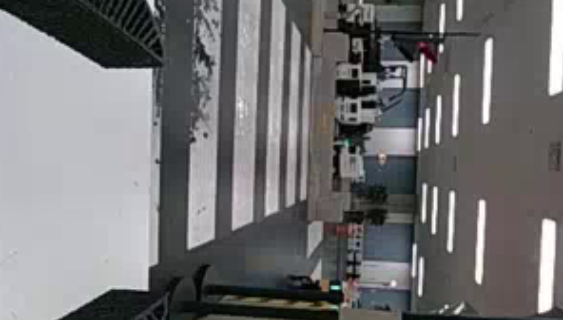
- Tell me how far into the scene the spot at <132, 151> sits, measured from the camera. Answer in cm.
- Roughly 53.4 centimetres.
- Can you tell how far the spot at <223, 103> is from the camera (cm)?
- Roughly 290.8 centimetres.
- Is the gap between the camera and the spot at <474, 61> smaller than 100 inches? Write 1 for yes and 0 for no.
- 0
